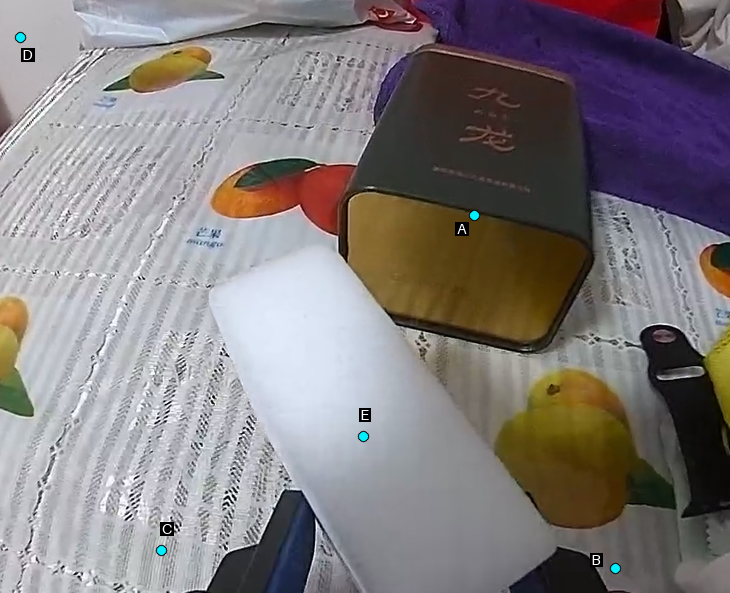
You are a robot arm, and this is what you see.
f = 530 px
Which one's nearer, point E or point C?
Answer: Point E is closer to the camera.
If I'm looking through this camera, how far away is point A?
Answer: The camera is 6.0 in from point A.
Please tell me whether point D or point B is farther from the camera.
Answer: That would be point D.
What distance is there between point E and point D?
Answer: Just about 28.0 in.
